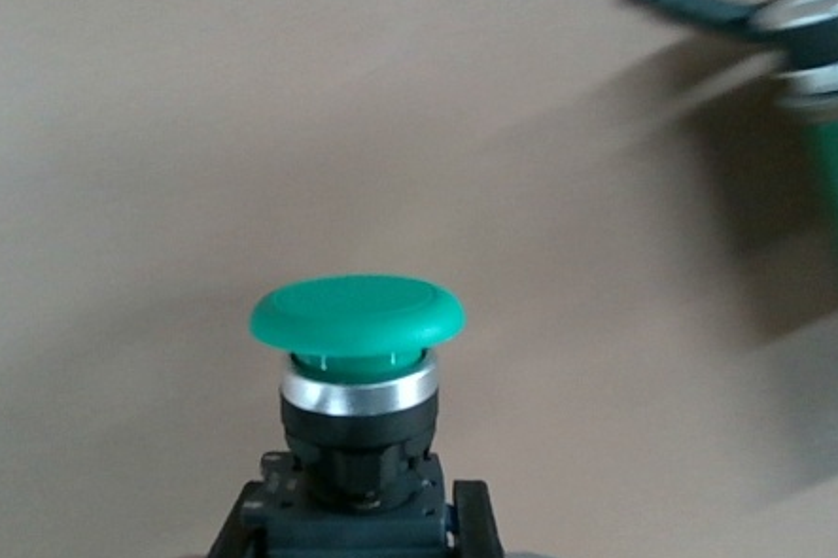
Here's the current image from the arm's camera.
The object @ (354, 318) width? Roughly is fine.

4 cm

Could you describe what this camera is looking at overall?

A mushroom-shaped green push button with a silver ring and a black body stands near the bottom of the view, between dark gripper-like parts. Behind it is a plain beige-brown surface with soft shadows. In the upper right corner, a blurry object with dark, silvery and green parts is partly in view.

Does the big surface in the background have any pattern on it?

No clear pattern shows; it looks plain beige-brown, with only soft, blurry shadows across it.

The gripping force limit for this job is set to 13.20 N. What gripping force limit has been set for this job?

13.20 N

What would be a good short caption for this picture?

Green mushroom push button against a beige surface

